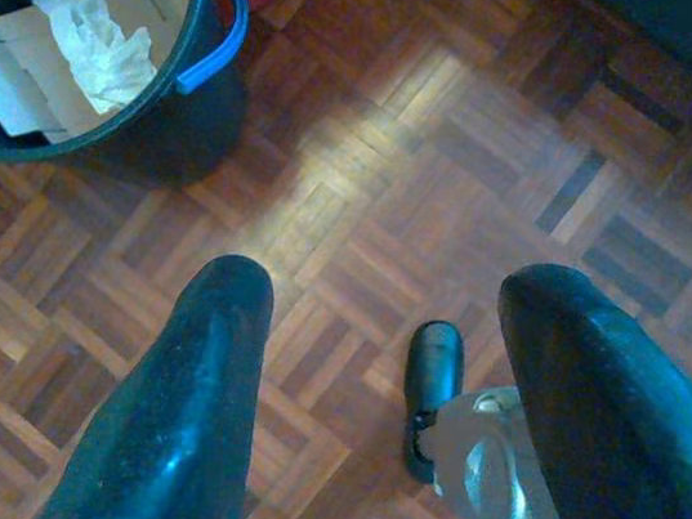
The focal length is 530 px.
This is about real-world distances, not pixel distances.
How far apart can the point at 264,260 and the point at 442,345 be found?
0.845 feet

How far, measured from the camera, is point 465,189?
68.3 centimetres

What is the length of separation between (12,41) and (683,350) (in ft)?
2.859

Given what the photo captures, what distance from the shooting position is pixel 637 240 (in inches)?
26.35

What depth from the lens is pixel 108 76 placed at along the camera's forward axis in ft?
1.899

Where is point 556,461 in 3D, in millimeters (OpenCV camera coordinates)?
(33, 32, 80)

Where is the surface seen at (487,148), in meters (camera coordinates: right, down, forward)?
(0.188, -0.146, 0.684)

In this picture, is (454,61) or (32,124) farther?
(454,61)

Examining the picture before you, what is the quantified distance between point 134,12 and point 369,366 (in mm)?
496

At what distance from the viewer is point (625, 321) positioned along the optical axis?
0.238 ft

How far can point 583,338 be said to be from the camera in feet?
0.235

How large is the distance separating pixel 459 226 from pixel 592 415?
2.062 feet

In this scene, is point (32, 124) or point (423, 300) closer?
point (32, 124)

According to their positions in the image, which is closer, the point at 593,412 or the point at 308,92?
the point at 593,412

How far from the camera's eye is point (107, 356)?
705 millimetres

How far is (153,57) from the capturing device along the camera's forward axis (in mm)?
566

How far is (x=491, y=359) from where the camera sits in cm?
67.0
